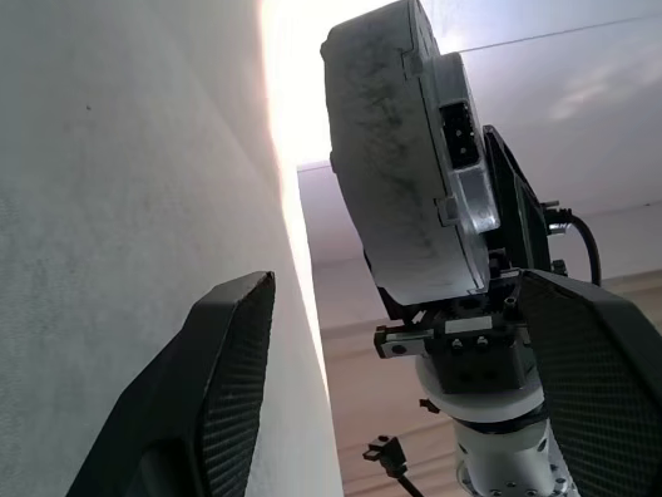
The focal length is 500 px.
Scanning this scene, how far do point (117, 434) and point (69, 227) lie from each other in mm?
106

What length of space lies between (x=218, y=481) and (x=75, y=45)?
165mm

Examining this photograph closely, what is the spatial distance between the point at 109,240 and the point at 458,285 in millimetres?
118

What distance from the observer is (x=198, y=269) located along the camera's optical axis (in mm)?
246

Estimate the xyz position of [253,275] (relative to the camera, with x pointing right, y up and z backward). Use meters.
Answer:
(-0.017, -0.006, -0.109)

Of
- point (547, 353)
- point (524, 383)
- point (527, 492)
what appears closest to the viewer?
point (547, 353)

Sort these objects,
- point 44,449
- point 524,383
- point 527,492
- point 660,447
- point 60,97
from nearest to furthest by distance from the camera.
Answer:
point 660,447 → point 44,449 → point 60,97 → point 524,383 → point 527,492

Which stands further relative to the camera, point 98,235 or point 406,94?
point 98,235

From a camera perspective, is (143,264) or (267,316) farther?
(143,264)

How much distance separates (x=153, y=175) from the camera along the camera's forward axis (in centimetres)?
21.6

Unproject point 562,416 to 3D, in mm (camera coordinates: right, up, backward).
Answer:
(41, -30, -86)

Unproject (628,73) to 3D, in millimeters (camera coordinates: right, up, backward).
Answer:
(507, 298, -812)

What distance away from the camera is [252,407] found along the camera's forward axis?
88mm

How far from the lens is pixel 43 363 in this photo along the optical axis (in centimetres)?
12.5

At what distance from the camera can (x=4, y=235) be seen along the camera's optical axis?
0.121 m

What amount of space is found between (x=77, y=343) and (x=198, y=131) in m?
0.173

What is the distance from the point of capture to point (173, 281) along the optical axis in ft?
0.707

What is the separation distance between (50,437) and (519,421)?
0.201 m

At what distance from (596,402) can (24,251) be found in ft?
0.431

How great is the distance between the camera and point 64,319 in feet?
0.450

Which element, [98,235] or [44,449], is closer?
[44,449]

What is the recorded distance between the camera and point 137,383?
0.068 metres

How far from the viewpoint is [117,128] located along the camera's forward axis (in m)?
0.191
